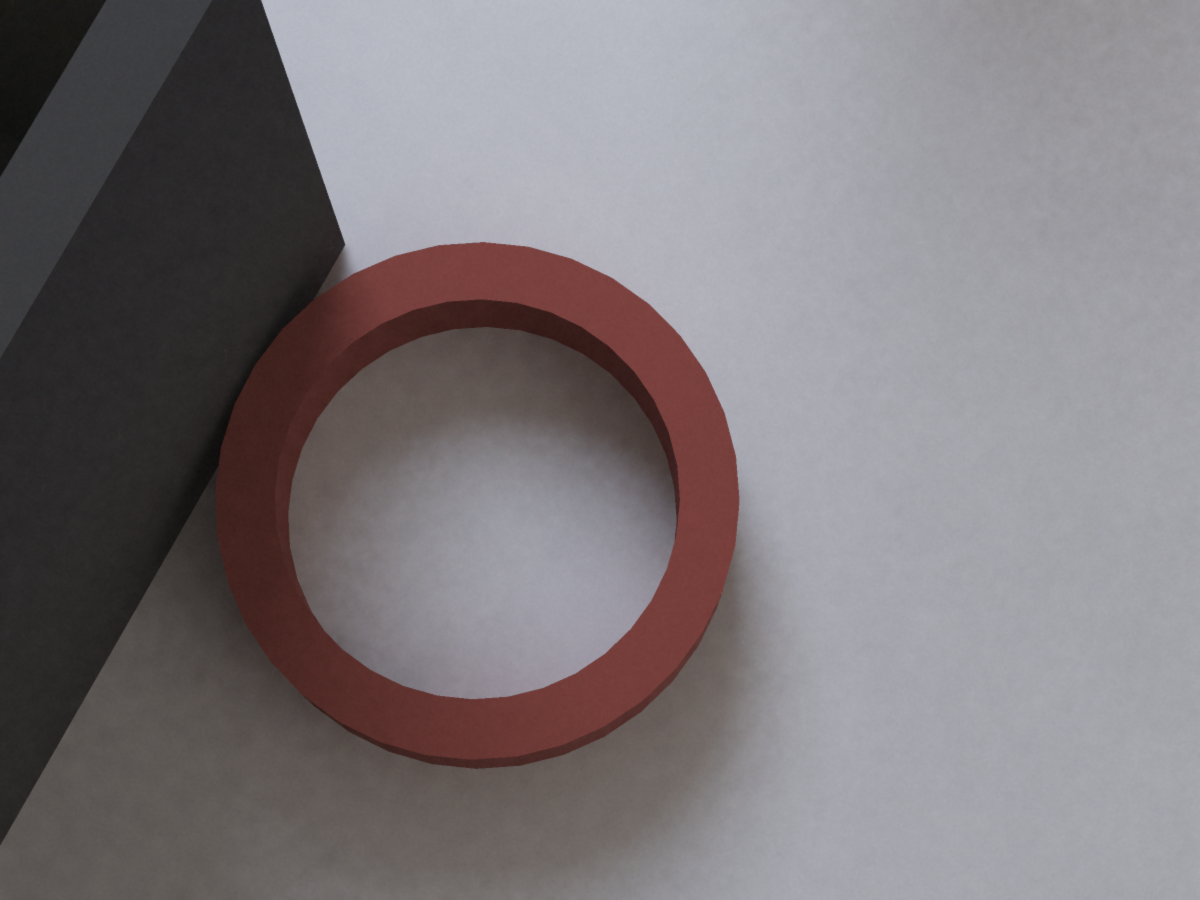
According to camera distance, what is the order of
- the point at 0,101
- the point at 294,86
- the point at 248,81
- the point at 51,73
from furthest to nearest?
the point at 294,86, the point at 0,101, the point at 51,73, the point at 248,81

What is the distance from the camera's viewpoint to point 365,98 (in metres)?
0.586

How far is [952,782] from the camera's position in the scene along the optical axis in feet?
1.842

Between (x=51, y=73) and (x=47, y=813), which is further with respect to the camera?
(x=47, y=813)

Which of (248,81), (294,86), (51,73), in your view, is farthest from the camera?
(294,86)

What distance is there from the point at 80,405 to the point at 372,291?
0.359ft

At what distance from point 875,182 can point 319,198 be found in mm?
116

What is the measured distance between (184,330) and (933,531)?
0.160 m

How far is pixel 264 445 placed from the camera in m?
0.549

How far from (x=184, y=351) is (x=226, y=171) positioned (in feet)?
0.148

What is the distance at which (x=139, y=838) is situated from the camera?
1.836 feet

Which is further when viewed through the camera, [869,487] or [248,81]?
[869,487]

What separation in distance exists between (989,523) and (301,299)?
0.463ft

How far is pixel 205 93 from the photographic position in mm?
432

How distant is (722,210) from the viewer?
58.2 cm

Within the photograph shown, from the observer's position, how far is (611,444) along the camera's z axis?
573 millimetres

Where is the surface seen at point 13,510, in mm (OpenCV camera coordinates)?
(-90, 9, 448)

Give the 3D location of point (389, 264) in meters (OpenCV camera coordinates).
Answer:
(-0.040, -0.035, 0.555)

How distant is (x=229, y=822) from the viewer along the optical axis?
0.560 metres

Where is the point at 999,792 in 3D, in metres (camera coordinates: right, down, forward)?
(0.077, 0.066, 0.561)

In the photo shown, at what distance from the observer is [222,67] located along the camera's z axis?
1.423 feet

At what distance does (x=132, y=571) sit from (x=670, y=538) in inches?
4.10
